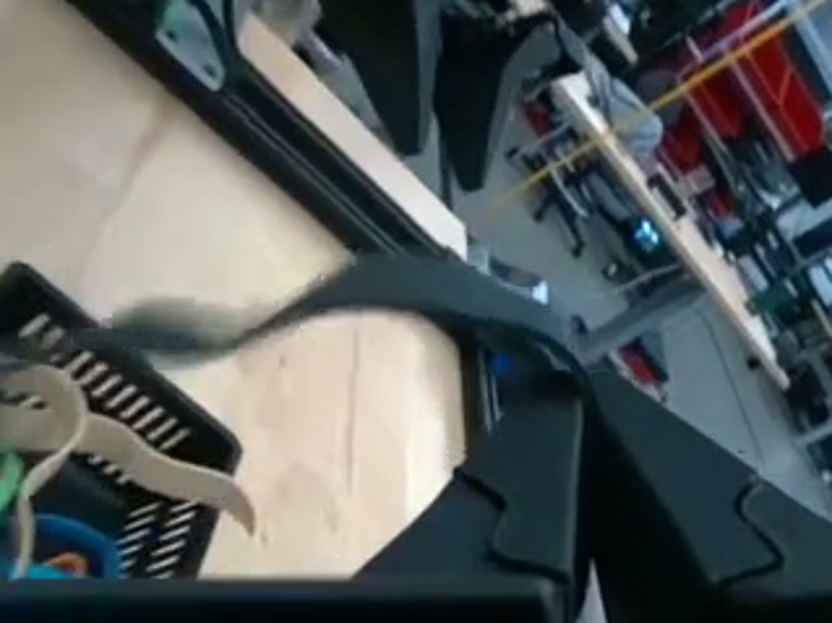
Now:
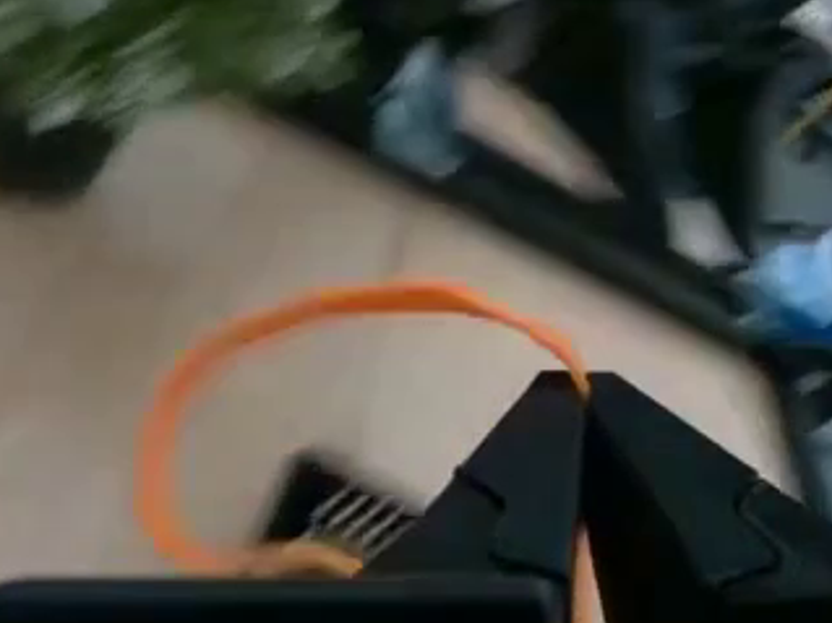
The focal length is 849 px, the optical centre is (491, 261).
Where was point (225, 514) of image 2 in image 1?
out of view
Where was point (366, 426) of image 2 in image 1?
[80, 288]
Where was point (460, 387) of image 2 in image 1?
[181, 281]
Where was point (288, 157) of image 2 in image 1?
[51, 23]
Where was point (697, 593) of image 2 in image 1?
on the gripper
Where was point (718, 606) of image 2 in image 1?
on the gripper
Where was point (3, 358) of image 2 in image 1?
out of view
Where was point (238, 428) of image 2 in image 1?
out of view
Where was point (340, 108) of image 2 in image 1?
out of view
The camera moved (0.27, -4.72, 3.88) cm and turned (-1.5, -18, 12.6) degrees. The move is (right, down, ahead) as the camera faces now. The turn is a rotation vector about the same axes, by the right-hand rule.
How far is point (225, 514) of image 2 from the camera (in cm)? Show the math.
Match in image 1: out of view, so can't triangulate
Estimated depth ≈ 32.3 cm
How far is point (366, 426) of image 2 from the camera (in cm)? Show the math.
Match in image 1: (80, 288)
Lens distortion: small
With the camera's turn undone = (80, 288) rotated by (1.5, 18, -12.6) degrees = (384, 318)
Shift in y = 318 - 426 = -108 px
Pixels from centre = 318 - 261 = 57 px
Depth = (focal length · move down - pixels from centre · move ahead) / shift = (849 · (-4.72) - 57 · 3.88) / (-108) = (-4007.28 - 221.16) / (-108) = -4228.44 / (-108) = 39.2 cm
